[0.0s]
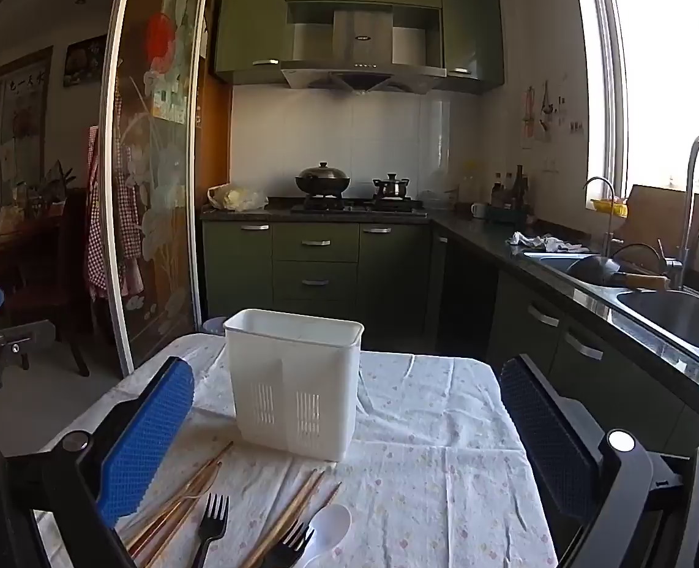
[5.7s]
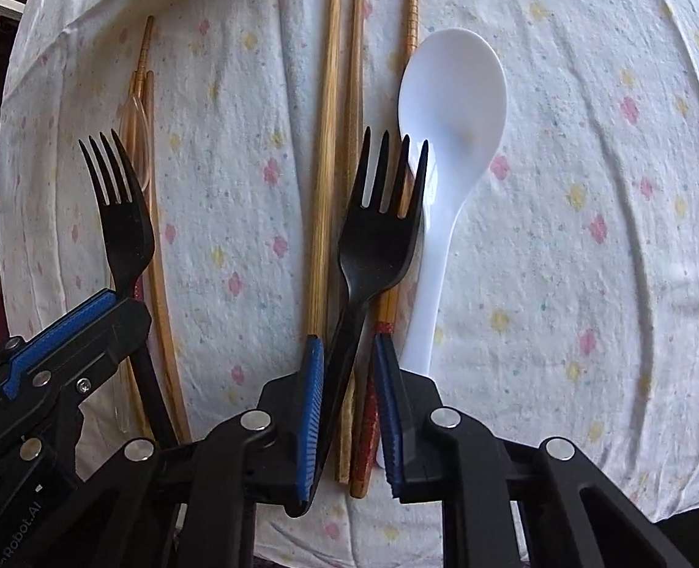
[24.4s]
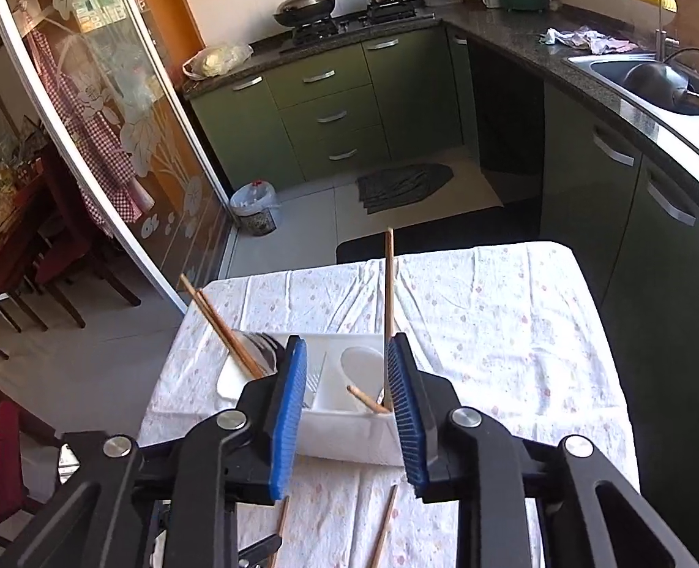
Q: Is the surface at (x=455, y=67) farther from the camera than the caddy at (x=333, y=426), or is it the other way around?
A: the surface at (x=455, y=67)
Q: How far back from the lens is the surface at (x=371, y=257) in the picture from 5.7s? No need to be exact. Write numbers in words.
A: thirteen centimetres
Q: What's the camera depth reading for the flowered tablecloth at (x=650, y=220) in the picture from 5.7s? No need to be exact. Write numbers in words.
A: eleven centimetres
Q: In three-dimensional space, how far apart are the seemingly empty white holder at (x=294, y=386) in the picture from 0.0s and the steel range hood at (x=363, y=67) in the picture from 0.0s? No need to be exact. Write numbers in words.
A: one hundred ninety-eight centimetres
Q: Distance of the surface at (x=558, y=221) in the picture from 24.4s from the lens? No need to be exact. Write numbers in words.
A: ninety-nine centimetres
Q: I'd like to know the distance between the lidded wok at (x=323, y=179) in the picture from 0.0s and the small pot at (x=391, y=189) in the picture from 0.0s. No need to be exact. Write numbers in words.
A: forty-two centimetres
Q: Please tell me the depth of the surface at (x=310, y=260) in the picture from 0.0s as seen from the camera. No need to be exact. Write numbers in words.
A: two hundred seven centimetres
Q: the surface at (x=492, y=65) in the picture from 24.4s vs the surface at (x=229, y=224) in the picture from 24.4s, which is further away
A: the surface at (x=229, y=224) in the picture from 24.4s
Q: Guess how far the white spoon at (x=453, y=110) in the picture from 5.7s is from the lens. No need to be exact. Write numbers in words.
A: twelve centimetres
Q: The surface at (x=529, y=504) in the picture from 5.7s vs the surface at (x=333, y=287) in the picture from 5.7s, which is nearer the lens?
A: the surface at (x=529, y=504) in the picture from 5.7s
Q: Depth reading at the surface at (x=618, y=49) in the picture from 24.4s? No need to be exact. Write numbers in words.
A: seventy-two centimetres
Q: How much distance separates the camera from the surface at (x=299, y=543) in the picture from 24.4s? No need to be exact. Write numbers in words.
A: thirty-one centimetres
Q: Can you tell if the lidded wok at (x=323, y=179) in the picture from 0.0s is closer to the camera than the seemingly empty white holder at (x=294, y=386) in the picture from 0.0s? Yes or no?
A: no
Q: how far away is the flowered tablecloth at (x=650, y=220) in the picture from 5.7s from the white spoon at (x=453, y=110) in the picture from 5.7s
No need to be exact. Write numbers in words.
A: nine centimetres
